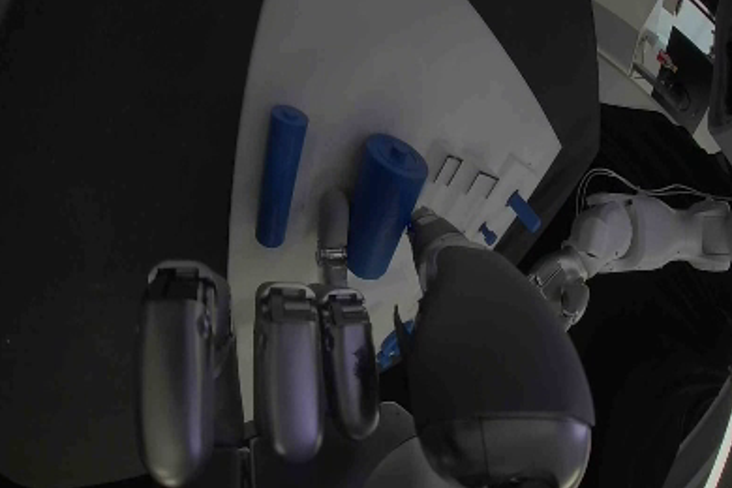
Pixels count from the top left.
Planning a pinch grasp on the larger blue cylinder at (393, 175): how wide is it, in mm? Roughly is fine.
~28 millimeters
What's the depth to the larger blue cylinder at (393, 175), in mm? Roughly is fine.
~106 millimeters
